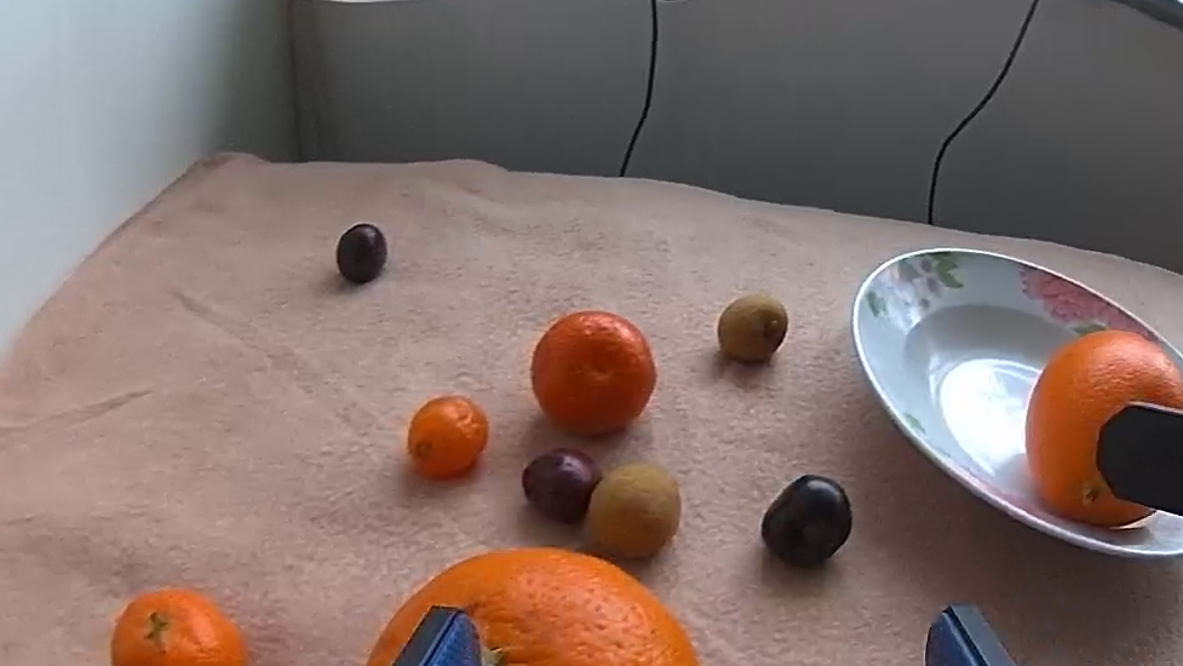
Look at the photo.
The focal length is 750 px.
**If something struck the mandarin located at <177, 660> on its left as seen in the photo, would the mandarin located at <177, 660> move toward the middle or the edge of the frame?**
the middle

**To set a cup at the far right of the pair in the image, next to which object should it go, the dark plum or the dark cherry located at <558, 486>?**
the dark plum

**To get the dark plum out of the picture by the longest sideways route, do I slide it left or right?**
left

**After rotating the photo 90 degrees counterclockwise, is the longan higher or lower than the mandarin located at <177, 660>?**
higher

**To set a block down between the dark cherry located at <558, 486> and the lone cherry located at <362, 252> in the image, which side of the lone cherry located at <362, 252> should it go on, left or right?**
right

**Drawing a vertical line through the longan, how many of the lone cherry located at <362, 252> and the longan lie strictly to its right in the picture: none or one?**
none

